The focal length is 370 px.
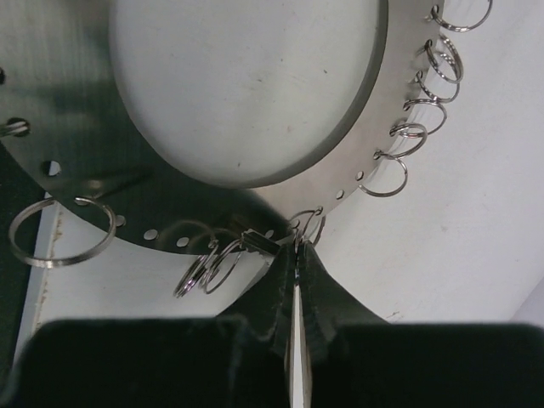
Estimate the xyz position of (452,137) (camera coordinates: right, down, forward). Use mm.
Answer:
(94, -35, 183)

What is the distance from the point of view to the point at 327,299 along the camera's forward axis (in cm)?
8.8

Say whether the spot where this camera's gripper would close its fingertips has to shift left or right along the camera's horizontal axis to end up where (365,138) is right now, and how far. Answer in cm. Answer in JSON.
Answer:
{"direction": "right", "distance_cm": 2.6}

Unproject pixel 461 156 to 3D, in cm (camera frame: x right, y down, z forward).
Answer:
(10.7, -2.7, 19.9)

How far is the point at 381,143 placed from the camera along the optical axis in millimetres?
146

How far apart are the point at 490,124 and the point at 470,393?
0.209 meters

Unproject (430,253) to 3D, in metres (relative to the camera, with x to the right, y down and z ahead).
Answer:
(0.111, 0.035, 0.247)

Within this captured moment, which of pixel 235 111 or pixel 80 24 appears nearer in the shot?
pixel 80 24

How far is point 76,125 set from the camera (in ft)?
0.283

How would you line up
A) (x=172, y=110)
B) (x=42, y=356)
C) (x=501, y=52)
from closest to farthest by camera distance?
(x=42, y=356) < (x=172, y=110) < (x=501, y=52)

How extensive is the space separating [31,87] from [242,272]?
95 millimetres

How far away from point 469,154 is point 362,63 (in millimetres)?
115

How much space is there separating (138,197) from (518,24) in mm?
182

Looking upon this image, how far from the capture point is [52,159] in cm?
8.7

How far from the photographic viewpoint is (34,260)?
0.101m

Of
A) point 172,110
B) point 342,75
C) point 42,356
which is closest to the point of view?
point 42,356

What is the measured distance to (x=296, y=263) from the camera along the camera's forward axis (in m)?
0.122

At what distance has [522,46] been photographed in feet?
0.571

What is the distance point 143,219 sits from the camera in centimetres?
10.7

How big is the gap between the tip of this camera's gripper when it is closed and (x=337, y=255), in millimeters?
42

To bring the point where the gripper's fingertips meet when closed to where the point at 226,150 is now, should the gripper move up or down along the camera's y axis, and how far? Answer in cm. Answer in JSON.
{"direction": "up", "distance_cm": 3.6}

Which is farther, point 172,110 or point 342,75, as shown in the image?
point 342,75

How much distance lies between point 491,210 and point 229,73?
0.249 metres

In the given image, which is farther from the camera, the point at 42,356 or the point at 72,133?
the point at 72,133

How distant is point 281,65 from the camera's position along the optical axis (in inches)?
4.33

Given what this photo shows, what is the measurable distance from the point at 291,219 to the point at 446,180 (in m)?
0.115

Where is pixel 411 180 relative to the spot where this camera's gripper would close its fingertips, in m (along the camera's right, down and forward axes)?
(0.062, -0.031, 0.035)
